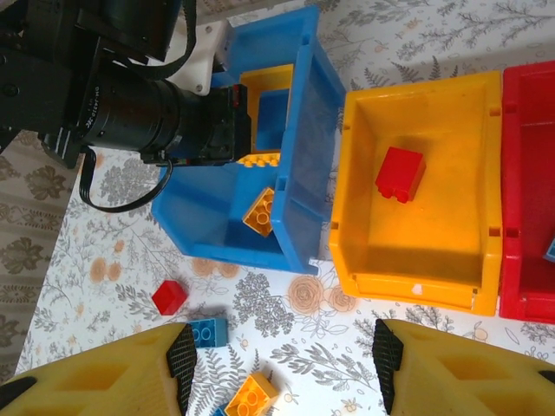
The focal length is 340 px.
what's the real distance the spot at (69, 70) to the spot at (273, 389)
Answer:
Roughly 0.323 meters.
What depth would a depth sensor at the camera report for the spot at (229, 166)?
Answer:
Roughly 0.422 meters.
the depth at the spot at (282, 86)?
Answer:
It's 0.375 meters away.
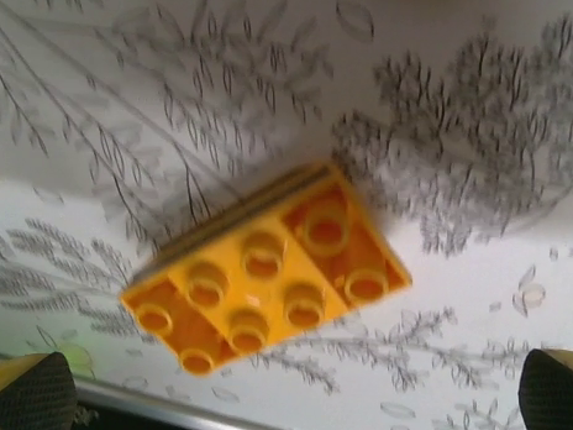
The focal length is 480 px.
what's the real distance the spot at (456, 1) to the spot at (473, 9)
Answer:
Roughly 0.004 meters.
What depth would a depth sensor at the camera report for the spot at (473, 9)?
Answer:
Roughly 0.093 meters.
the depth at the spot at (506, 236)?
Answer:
It's 0.119 meters away.
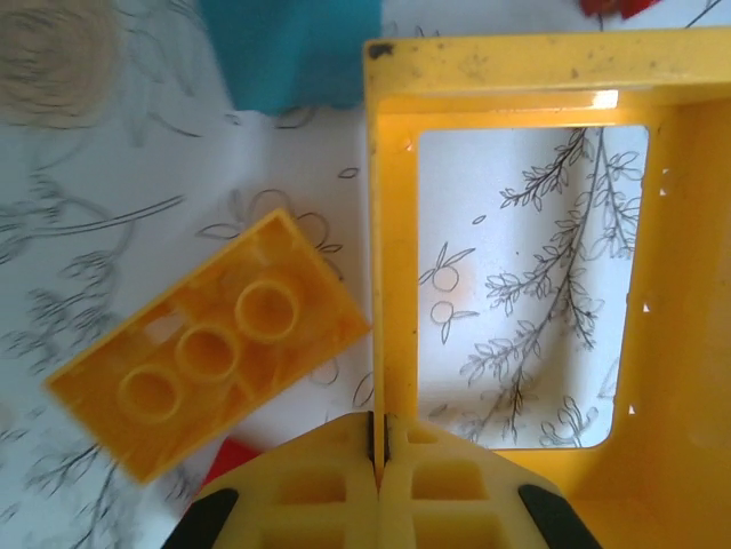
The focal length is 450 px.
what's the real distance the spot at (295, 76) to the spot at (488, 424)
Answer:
Roughly 0.101 meters.
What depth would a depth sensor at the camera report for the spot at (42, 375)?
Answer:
Roughly 0.116 meters.
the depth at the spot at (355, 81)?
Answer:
It's 0.093 meters away.
